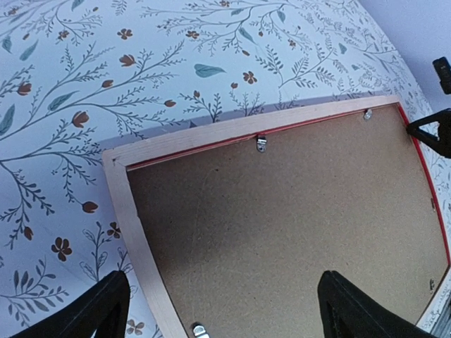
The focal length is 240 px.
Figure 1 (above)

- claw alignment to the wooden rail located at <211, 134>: left 1 centimetre, then up 3 centimetres
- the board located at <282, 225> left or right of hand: right
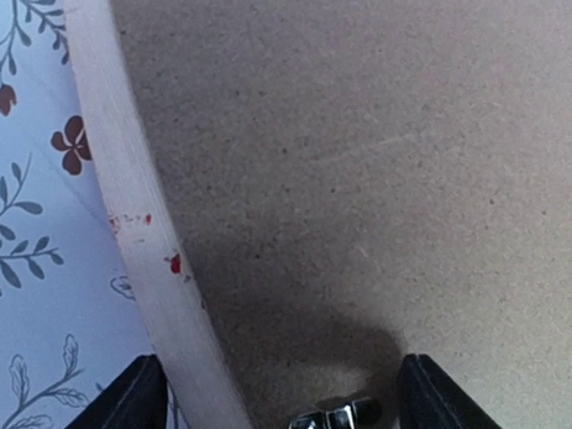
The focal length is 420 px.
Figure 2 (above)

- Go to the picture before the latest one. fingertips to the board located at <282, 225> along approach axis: 8 centimetres
